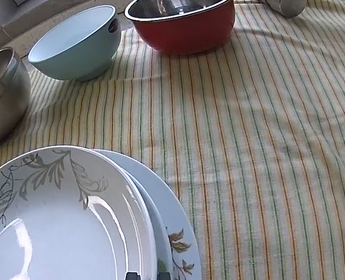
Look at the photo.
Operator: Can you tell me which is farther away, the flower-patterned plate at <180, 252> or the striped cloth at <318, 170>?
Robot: The farther one is the striped cloth.
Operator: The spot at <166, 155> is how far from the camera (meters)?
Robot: About 0.208 meters.
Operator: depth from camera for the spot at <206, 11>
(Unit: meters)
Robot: I'd say 0.213 meters.
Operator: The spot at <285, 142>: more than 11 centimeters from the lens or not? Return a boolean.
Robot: true
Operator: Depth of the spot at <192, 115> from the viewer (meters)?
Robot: That's 0.222 meters.
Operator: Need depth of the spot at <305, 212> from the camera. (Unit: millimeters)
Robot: Estimated at 158 millimeters.
